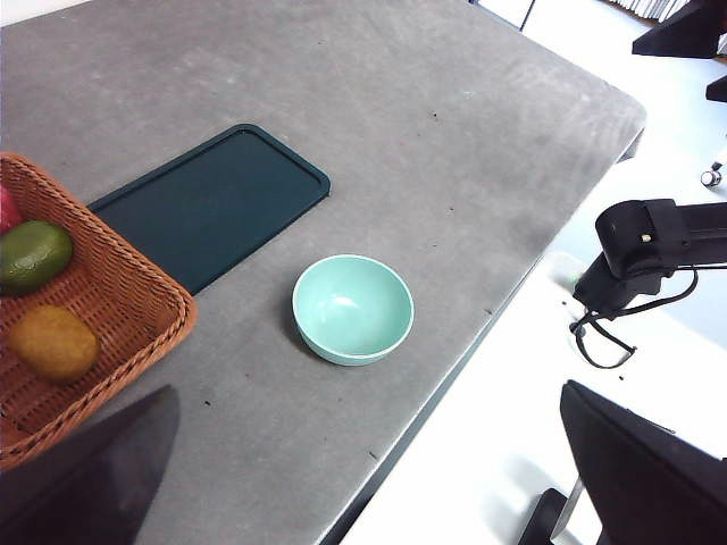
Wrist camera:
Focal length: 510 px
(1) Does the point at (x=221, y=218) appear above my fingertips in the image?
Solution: Yes.
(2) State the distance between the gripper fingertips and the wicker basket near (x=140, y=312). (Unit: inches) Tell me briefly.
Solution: Something like 17.0 inches.
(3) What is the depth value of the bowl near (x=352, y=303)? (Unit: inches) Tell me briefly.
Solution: Looks like 22.1 inches.
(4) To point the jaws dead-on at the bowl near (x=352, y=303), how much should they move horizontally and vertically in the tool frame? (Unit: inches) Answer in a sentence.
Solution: Move the gripper 0.9 inches to the left and 6.2 inches down.
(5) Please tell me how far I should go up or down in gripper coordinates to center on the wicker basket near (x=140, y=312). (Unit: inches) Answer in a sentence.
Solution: Move 5.4 inches down.
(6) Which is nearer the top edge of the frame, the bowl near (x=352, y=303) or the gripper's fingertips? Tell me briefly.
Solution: The bowl near (x=352, y=303) is nearer the top of the frame than the gripper's fingertips.
